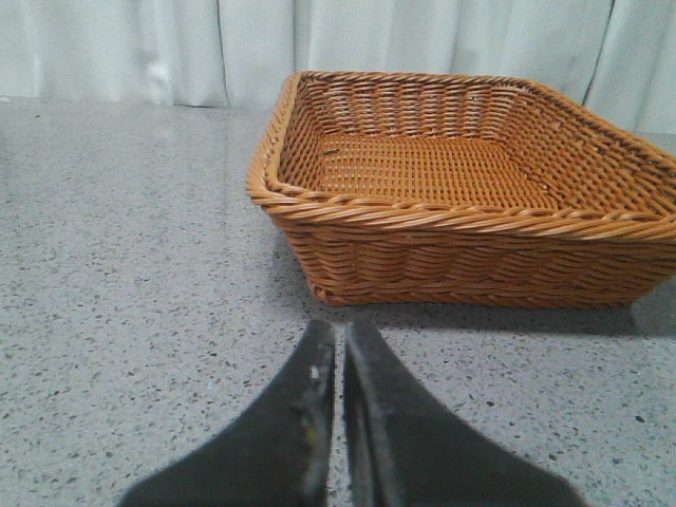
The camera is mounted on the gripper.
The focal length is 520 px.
> You're trying to reach the brown wicker basket at (454, 211). Move left or right?
Right
> By how much should the gripper move forward to bring its tips level with the brown wicker basket at (454, 211)?
10.7 centimetres
> For alignment with the brown wicker basket at (454, 211), how much vertical motion in the tool frame does the gripper need?
Up 0.4 centimetres
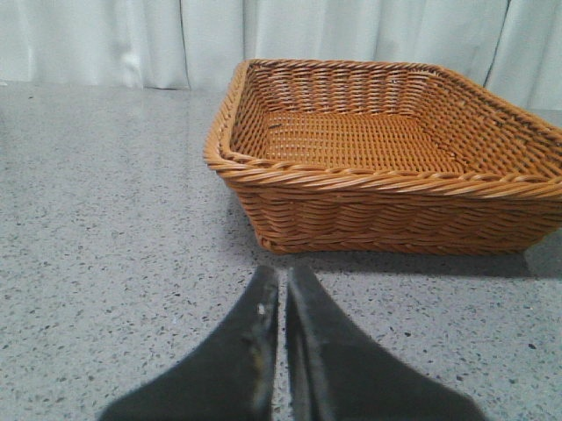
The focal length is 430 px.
> You're trying to reach the brown wicker basket at (385, 189). Move left or right?
Right
> By how much should the gripper move forward to bring its tips level with the brown wicker basket at (385, 189)?
10.3 centimetres
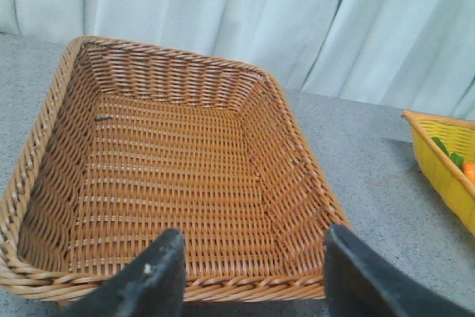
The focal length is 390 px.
> You're trying to reach the brown wicker basket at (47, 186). Move left or right?
Left
> By how much should the gripper move forward to bring its tips level with the brown wicker basket?
16.6 centimetres
